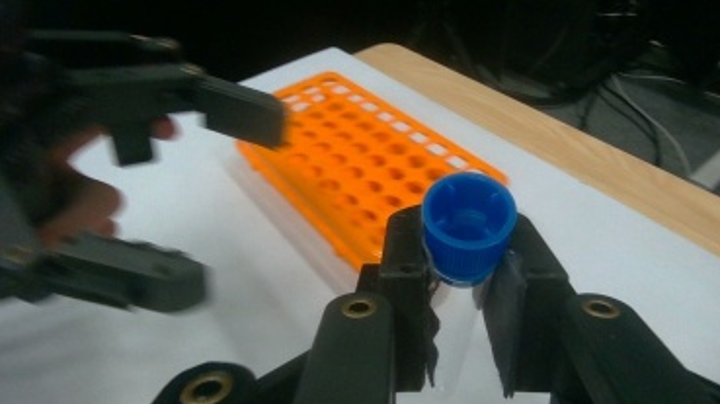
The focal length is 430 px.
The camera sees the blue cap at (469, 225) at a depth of 9 cm.
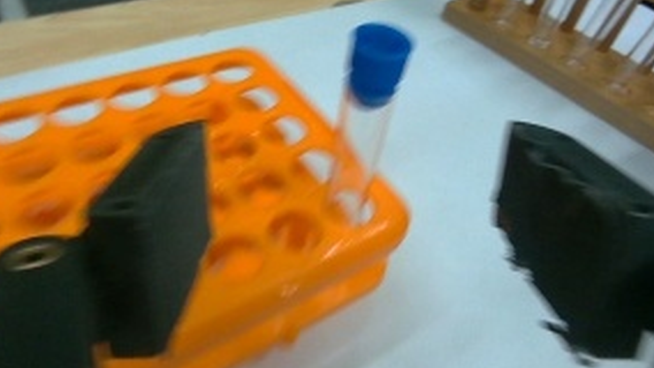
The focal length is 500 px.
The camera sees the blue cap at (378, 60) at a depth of 13 cm.
